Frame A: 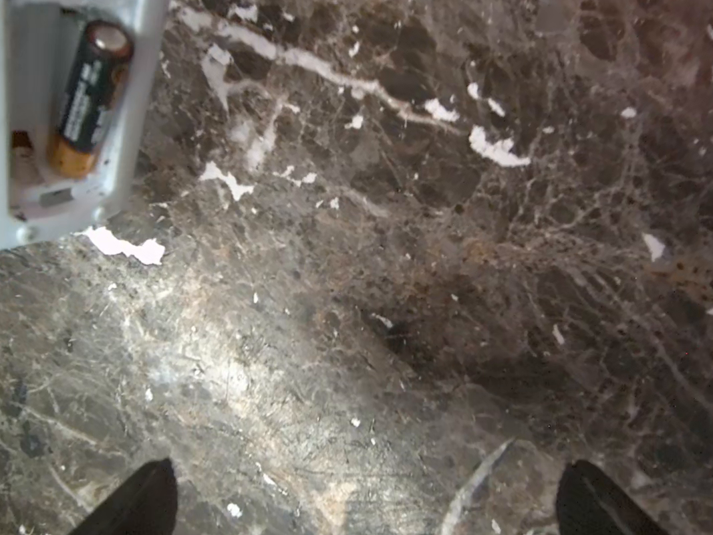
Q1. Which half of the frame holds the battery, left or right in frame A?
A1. left

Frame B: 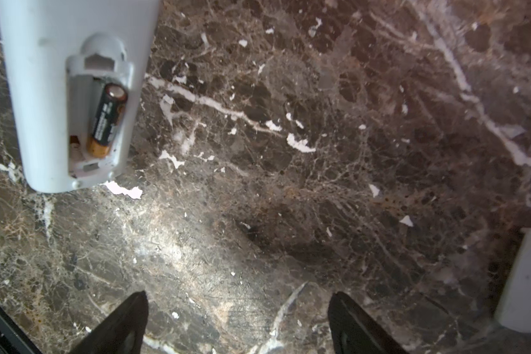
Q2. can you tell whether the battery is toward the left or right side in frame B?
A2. left

